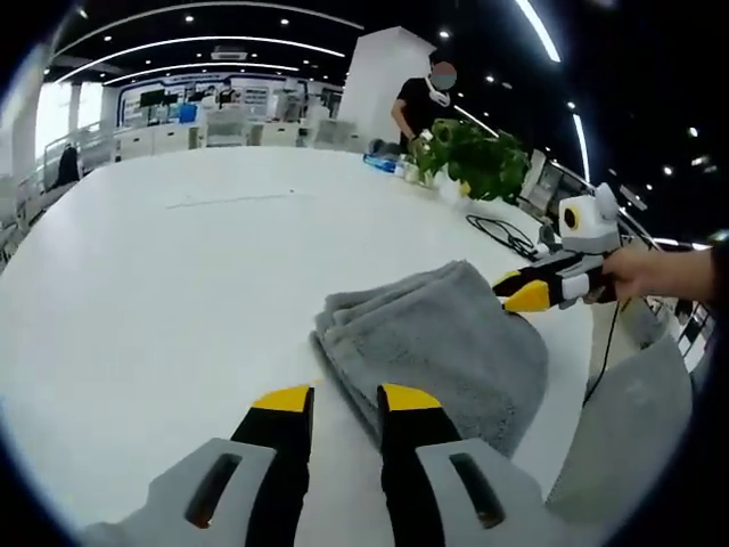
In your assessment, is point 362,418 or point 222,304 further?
point 222,304

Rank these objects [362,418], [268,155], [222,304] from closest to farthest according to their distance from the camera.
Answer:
[362,418] < [222,304] < [268,155]

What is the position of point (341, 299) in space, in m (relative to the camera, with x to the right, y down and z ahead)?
(-0.011, 0.016, 0.185)

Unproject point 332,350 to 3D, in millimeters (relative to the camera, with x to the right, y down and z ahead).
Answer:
(-16, 49, 159)

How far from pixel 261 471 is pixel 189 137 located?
2737mm

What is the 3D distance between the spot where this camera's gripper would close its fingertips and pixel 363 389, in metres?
0.02

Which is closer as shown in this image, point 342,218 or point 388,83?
point 342,218

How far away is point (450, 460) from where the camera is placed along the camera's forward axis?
52 mm

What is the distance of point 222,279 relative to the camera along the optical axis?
0.22 metres

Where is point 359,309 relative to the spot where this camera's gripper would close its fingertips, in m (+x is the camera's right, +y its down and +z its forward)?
(0.006, -0.027, 0.053)

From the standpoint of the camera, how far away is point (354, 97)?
9.251 feet

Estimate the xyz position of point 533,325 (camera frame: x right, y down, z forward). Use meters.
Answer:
(0.269, 0.072, 0.286)

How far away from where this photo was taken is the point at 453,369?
5.59 inches

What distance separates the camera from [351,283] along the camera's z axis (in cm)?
26.4

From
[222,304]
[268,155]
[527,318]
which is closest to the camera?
[222,304]

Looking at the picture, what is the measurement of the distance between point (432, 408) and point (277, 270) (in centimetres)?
21.3

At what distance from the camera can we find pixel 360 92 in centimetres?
270.9

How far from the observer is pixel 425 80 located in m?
1.20

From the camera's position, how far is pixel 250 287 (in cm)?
22.0

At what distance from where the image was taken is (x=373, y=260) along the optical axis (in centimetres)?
31.2

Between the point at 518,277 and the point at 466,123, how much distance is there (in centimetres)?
60.5

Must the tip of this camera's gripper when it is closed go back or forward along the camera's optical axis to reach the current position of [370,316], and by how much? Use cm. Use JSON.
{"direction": "forward", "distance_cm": 4.9}

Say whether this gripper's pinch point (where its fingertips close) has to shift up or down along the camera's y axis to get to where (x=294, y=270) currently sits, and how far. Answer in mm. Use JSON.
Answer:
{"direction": "up", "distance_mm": 58}

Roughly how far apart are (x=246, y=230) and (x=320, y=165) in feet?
1.61

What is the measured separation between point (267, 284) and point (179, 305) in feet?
0.30

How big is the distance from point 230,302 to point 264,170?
47.4 cm

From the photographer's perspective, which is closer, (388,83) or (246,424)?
(246,424)
